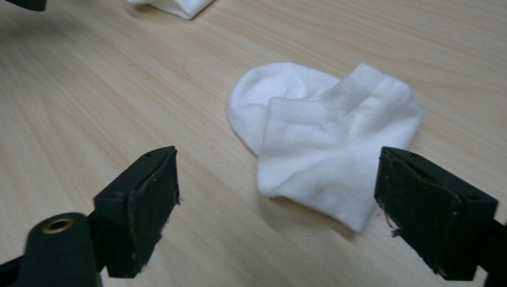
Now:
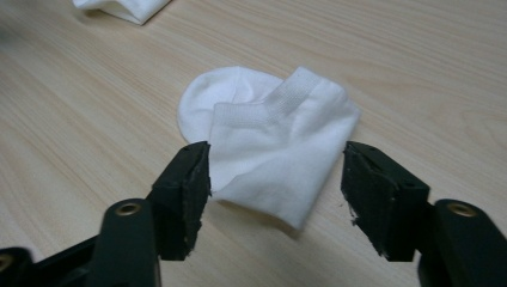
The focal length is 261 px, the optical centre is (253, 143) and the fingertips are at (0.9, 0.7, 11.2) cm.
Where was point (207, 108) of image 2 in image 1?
[259, 102]
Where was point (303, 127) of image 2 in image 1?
[364, 126]
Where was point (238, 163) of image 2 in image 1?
[294, 160]
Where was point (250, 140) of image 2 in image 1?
[307, 137]
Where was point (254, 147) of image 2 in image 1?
[311, 144]
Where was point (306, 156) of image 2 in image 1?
[367, 156]
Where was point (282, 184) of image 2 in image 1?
[344, 184]
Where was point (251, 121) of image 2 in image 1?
[308, 117]
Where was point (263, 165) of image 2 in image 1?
[322, 163]
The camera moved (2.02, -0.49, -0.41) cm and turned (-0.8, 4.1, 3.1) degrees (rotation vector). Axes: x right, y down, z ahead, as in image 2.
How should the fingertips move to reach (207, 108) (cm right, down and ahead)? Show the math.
In image 1: (259, 102)
Lens distortion: small
Without the rotation = (259, 102) rotated by (0.8, -4.1, -3.1) degrees = (238, 98)
Disparity in x = 238 - 207 = 31 px
Pixels from centre = 238 - 253 = -15 px
Depth = (focal length * move right - pixels from centre * move ahead) / disparity = (261 * 2.02 - (-15) * (-0.41)) / 31 = (527.22 - 6.15) / 31 = 521.07 / 31 = 16.8 cm
Right of the camera = (x - centre x) * depth / focal length = (207 - 253) * 16.8 / 261 = -3.0 cm
Down from the camera = (y - centre y) * depth / focal length = (108 - 143) * 16.8 / 261 = -2.3 cm
Offset = (right, down, depth) - fingertips = (-3.0, -2.3, 16.8) - (0.9, 0.7, 11.2) = (-3.9, -3.0, 5.6) cm
Between the fingers? no
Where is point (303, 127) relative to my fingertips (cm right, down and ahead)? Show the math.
In image 1: (364, 126)
Lens distortion: small
Without the rotation = (364, 126) rotated by (0.8, -4.1, -3.1) degrees = (342, 118)
Disparity in x = 342 - 303 = 39 px
Pixels from centre = 342 - 253 = 89 px
Depth = (focal length * move right - pixels from centre * move ahead) / disparity = (261 * 2.02 - 89 * (-0.41)) / 39 = (527.22 - (-36.49)) / 39 = 563.71 / 39 = 14.5 cm
Right of the camera = (x - centre x) * depth / focal length = (303 - 253) * 14.5 / 261 = 2.8 cm
Down from the camera = (y - centre y) * depth / focal length = (127 - 143) * 14.5 / 261 = -0.9 cm
Offset = (right, down, depth) - fingertips = (2.8, -0.9, 14.5) - (0.9, 0.7, 11.2) = (1.9, -1.6, 3.3) cm
Between the fingers? no
